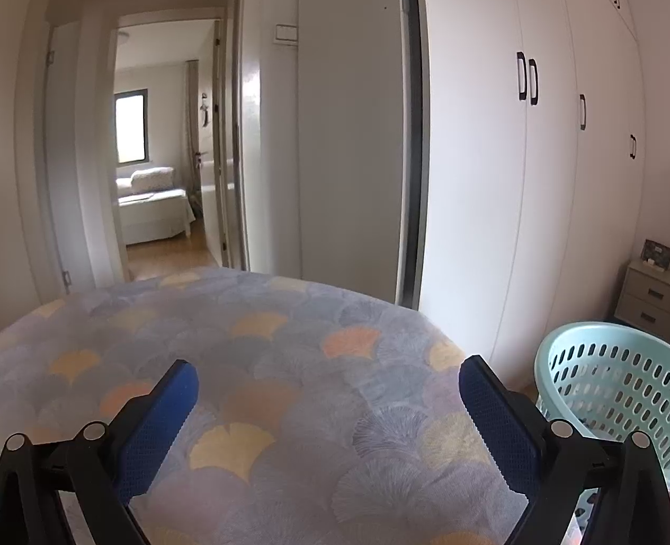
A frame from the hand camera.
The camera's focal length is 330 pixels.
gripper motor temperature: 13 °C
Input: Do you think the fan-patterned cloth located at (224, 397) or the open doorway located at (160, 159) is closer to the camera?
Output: fan-patterned cloth
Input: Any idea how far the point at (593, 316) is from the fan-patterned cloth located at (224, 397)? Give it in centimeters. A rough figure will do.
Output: 183
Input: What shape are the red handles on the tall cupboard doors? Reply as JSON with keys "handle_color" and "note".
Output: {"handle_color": "black", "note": "The handles are black, not red; they are slim upright bar pulls."}
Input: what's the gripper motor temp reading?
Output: 13 °C
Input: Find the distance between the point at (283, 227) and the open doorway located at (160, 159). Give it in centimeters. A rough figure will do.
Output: 416
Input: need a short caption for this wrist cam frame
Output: Gripper over a patterned bed cover
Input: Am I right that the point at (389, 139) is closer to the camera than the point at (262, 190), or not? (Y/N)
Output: Y.
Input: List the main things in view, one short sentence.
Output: There's a patterned cover, a laundry-style basket, tall cupboards, a small drawer unit, and a doorway into another room with a bed and window.
